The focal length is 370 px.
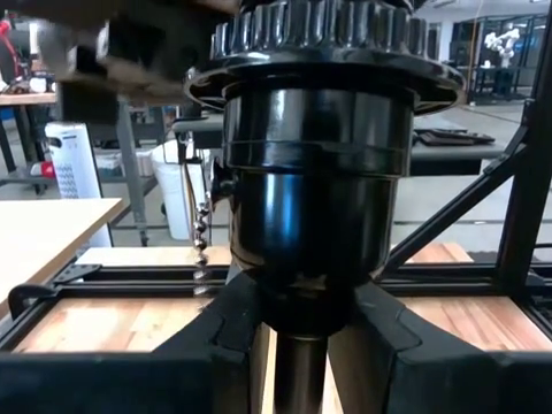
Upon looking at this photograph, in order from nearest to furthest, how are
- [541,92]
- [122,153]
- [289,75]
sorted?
[289,75] < [541,92] < [122,153]

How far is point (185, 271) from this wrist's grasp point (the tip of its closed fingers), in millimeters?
559

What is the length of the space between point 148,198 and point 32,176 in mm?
815

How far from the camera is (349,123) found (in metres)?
0.074

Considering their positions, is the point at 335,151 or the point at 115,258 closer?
the point at 335,151

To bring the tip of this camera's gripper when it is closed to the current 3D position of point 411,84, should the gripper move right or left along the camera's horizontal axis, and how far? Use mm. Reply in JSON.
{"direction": "right", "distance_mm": 22}

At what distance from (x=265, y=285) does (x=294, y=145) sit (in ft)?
0.102

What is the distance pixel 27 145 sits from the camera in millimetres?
2828

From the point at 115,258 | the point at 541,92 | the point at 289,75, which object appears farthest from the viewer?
the point at 115,258

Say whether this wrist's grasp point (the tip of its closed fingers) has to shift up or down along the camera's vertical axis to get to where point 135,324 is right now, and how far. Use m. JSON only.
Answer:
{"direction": "down", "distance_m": 0.153}

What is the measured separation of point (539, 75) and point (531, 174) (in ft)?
0.420

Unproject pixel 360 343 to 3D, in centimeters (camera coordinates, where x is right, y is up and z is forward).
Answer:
(1.6, -2.6, 7.0)

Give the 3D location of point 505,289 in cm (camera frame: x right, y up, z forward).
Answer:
(35.2, -12.7, 58.2)

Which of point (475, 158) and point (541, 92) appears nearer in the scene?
point (541, 92)

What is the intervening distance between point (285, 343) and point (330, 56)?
6.2cm

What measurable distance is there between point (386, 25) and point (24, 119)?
10.941 ft

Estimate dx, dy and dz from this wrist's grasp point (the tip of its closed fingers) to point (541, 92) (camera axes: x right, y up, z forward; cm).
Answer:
(33.0, 16.5, 37.4)

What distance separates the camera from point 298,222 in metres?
0.076

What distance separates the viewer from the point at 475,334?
0.507 m

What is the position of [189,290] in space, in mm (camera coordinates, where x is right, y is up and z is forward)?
(-141, -135, 595)

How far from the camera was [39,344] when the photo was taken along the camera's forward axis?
0.496 metres

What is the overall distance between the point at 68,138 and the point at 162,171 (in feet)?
2.887

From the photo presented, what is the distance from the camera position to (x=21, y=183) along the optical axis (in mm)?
2595

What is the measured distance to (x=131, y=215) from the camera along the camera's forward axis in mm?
2632

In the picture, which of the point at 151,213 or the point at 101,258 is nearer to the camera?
the point at 101,258

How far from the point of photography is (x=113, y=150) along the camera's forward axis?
8.549 feet

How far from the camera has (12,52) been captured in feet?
8.092
